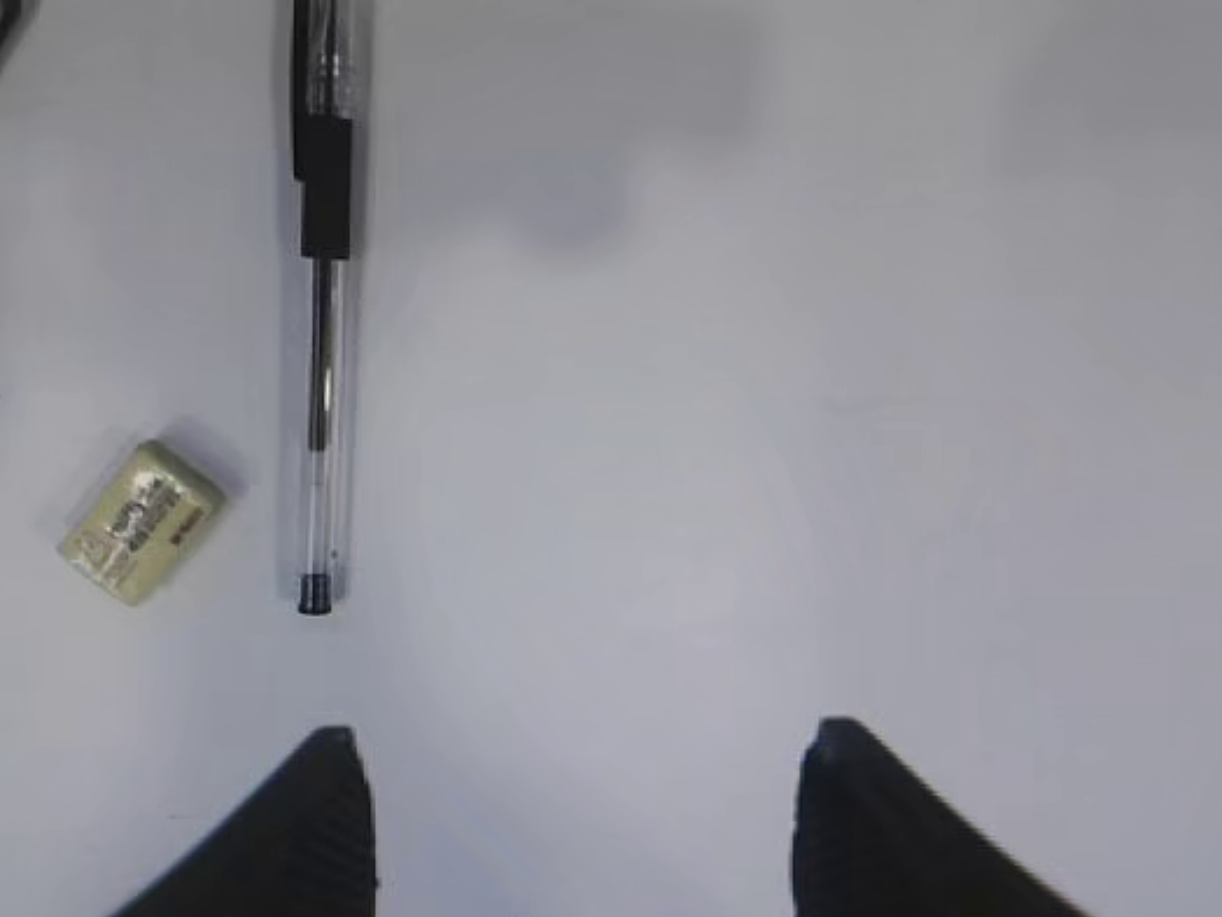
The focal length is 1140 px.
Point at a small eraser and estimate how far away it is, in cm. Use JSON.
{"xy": [157, 507], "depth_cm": 26.0}
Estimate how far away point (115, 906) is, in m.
0.295
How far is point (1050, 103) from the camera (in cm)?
25.4
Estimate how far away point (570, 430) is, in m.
0.270
